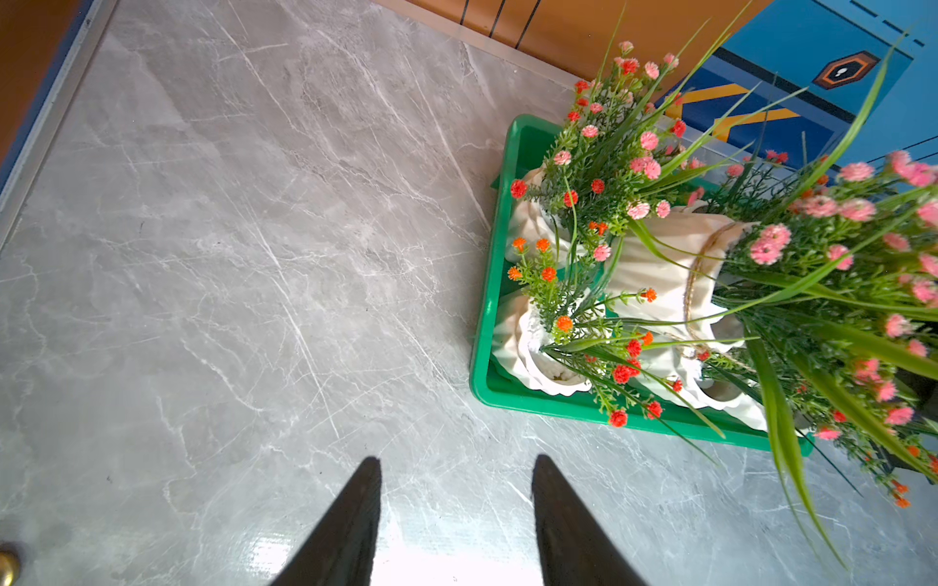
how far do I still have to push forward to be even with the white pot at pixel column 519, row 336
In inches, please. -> Roughly 5.9 inches ahead of the tips.
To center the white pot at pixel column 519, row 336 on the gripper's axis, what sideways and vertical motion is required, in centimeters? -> The gripper should go 4.6 centimeters to the right and 5.9 centimeters down.
